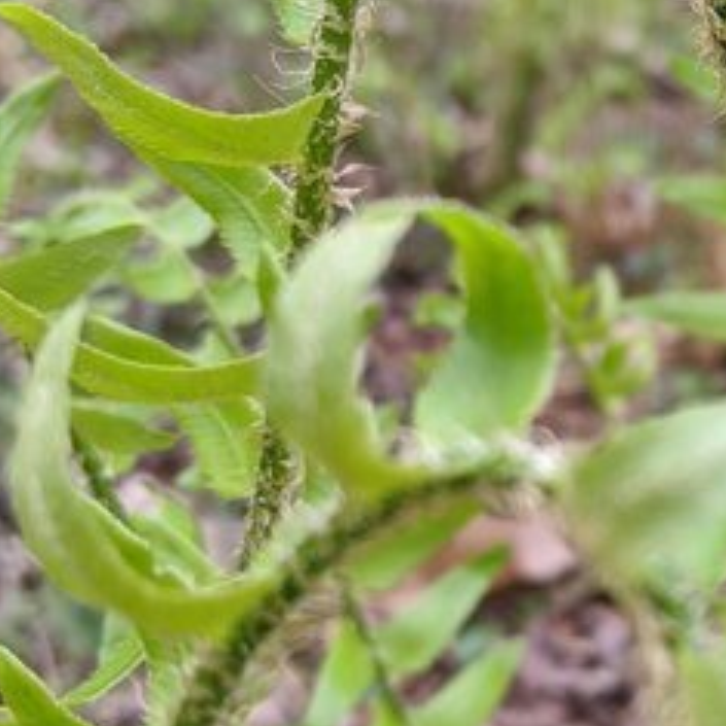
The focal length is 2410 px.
Query: How far away does the green leaflet seen at (x=91, y=529) sit from the point where this was shot? Answer in millimetres. Digits only.
Result: 206
Query: Estimate the real-world distance between the scaly fern stalk seen at (x=350, y=4) and the green leaflet seen at (x=91, y=529). Answer in millimetres. Digits only.
Result: 74
Query: depth of the scaly fern stalk seen at (x=350, y=4)
Answer in millimetres. Digits only.
Result: 256
